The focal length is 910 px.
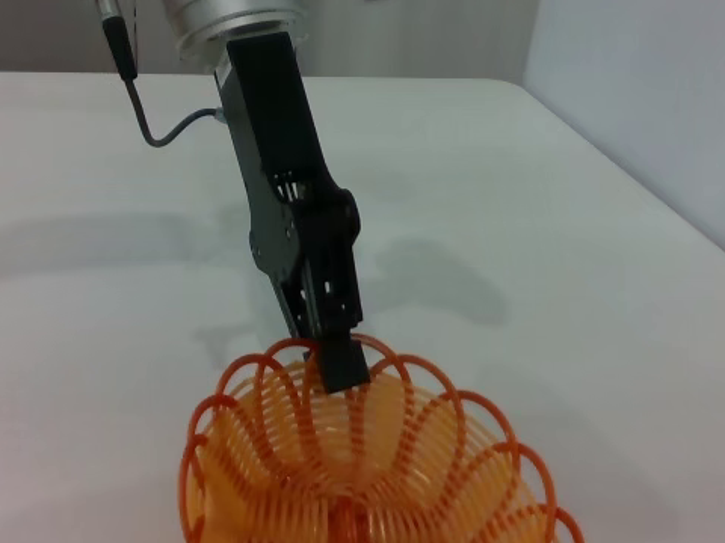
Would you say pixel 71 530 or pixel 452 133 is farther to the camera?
pixel 452 133

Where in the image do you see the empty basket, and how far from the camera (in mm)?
(393, 512), 357 mm

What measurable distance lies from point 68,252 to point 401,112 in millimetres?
363

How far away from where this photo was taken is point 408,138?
0.76 metres

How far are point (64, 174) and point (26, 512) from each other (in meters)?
0.30

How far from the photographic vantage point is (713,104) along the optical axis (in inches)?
25.99

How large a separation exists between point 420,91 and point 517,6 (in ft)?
0.68

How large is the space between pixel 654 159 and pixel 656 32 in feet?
0.33

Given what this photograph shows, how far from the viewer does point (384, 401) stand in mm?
381

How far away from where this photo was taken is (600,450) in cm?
45.4

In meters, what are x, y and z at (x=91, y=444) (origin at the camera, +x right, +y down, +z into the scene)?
(-0.119, 0.076, 0.411)

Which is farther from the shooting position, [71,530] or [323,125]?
[323,125]

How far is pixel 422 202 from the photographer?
661 mm

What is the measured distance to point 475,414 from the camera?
459mm

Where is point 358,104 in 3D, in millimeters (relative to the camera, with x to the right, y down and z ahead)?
(-3, -149, 813)

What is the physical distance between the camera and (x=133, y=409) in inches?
17.09

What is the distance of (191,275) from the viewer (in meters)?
0.54

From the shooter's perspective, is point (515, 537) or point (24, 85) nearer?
point (515, 537)
